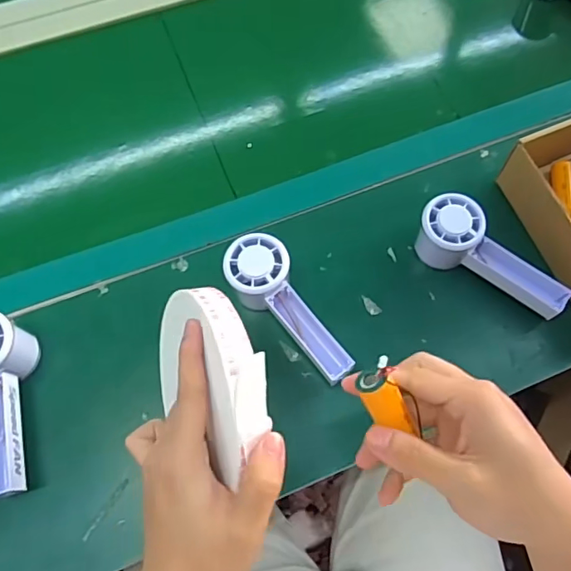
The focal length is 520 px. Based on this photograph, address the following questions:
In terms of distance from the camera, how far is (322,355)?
45.8cm

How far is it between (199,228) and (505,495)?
1.252ft

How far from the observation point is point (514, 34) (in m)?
0.71

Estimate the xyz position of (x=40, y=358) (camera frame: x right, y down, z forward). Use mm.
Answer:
(-231, 69, 506)

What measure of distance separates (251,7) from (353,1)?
143 mm

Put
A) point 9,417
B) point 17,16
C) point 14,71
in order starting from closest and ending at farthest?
point 9,417 → point 17,16 → point 14,71

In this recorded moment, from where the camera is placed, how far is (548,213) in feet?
1.52

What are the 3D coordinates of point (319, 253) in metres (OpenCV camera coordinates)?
(0.036, -0.033, 0.522)

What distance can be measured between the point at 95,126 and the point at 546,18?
3.899 feet

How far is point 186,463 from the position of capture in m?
0.29

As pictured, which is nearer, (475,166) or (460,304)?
(460,304)

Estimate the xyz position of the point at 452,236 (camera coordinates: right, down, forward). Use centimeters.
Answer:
(15.2, -4.4, 46.0)

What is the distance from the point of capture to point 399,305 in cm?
50.0

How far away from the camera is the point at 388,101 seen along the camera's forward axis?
61.8 centimetres

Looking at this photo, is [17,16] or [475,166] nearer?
[475,166]

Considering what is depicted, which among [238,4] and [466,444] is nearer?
[466,444]

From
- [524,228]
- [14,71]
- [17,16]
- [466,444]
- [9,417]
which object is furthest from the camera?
[14,71]

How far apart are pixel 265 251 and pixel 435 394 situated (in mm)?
225

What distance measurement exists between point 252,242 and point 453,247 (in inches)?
7.18

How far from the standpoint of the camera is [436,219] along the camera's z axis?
46.7cm

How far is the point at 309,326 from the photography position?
18.22 inches

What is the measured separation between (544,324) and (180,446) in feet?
1.19

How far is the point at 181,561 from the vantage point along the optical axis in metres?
0.28
